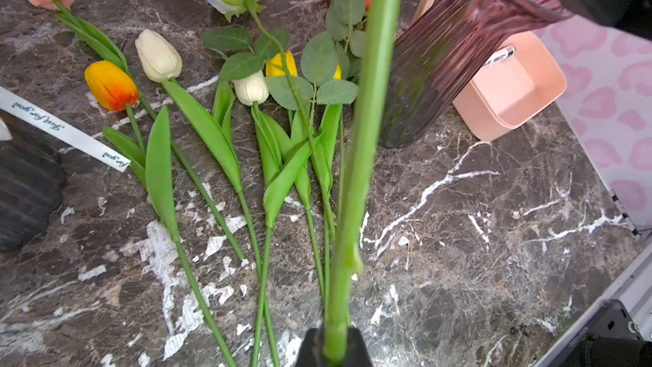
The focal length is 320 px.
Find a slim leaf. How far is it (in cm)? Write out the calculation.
Location: (228, 38)
Opposite edges: (203, 43), (249, 36)
Apparent size = √((249 − 203)² + (43 − 36)²) = 47 px
Real size ≈ 5.0 cm
Distance from the camera = focal length × real size / apparent size = 320 × 5.0 / 47 = 34.0 cm
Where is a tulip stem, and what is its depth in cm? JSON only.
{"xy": [184, 262], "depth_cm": 27.1}
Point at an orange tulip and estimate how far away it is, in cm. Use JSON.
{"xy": [112, 87], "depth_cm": 28.0}
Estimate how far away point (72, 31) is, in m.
0.310
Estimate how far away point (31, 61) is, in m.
0.291
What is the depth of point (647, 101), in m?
0.527
